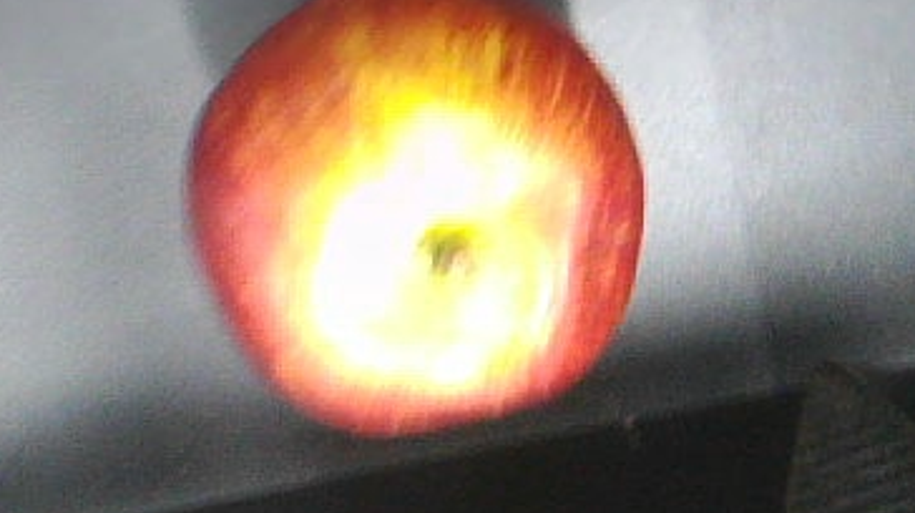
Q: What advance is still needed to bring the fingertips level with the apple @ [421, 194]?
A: 5.8 cm
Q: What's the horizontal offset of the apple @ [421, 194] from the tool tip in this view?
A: right: 1.1 cm
